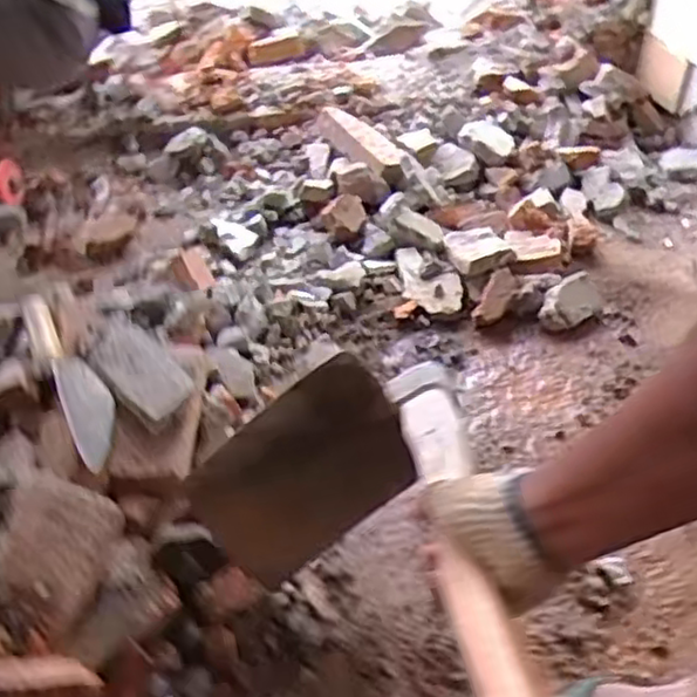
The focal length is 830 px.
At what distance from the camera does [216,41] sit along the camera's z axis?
5.197ft

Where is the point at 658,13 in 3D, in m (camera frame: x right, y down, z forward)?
(0.539, -0.581, 1.450)

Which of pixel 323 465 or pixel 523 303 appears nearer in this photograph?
pixel 323 465

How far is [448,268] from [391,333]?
16.1 cm

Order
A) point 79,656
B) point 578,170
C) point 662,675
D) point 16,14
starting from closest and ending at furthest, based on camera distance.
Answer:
point 79,656 → point 662,675 → point 16,14 → point 578,170

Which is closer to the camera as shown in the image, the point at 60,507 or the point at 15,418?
the point at 60,507

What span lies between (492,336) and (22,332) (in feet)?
2.049

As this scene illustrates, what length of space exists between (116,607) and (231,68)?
1.051 meters

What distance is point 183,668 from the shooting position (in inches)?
30.54

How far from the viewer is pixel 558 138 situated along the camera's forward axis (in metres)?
1.505

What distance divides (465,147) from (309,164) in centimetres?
28.3

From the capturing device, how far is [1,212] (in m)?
1.234

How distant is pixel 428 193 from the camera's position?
4.439 ft

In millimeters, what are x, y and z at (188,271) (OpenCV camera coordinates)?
(-222, -107, 1150)

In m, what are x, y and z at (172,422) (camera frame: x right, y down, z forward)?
(-0.191, 0.080, 0.902)

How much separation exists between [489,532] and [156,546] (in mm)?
395

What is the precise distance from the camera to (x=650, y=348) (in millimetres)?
1174

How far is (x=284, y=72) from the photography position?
153.3 centimetres

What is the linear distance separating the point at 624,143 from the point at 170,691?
1.280m

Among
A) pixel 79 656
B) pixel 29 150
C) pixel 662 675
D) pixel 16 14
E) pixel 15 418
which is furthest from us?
pixel 29 150

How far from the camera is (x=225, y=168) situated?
1.433 m

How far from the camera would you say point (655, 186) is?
1.492 m

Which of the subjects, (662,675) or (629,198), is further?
(629,198)
